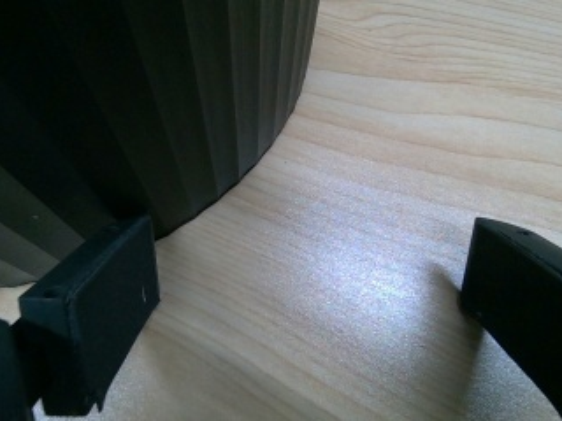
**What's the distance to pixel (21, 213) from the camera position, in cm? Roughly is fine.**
About 7 centimeters.

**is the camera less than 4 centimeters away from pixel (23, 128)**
No

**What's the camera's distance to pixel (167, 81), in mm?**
It's roughly 68 millimeters from the lens.

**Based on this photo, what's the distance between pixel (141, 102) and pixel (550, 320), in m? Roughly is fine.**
About 0.08 meters, straight-line.

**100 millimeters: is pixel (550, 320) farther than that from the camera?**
No

